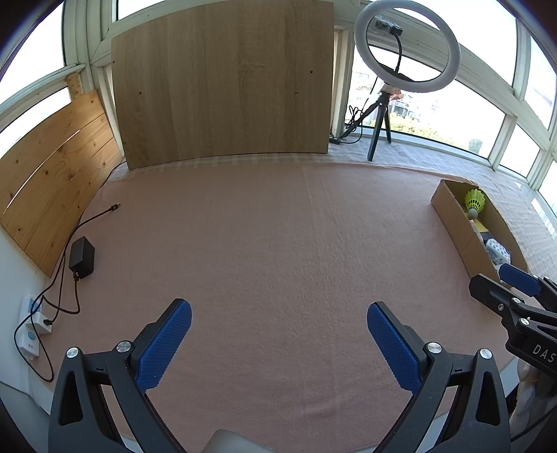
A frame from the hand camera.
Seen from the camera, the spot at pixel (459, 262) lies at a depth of 11.6 inches.
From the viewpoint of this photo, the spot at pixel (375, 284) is 11.0 inches away.
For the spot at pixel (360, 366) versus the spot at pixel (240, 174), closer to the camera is the spot at pixel (360, 366).
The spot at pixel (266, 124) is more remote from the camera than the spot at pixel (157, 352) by 15.2 inches.
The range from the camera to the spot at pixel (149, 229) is 13.4 inches.
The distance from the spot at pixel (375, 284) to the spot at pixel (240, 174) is 13.4 inches.
